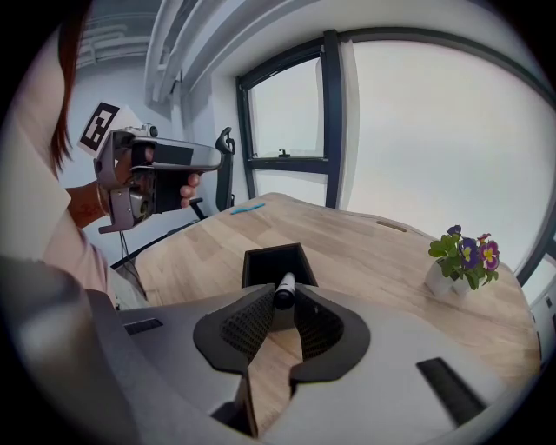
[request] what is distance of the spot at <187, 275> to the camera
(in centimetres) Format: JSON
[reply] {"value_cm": 28.3}
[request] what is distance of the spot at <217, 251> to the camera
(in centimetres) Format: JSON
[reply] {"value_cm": 36.5}
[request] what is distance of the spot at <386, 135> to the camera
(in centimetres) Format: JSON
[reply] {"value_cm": 53.7}
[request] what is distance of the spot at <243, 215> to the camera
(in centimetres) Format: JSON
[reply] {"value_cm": 57.1}
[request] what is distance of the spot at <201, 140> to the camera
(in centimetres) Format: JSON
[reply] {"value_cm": 117.2}
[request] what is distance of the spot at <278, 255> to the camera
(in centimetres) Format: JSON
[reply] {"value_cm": 20.1}
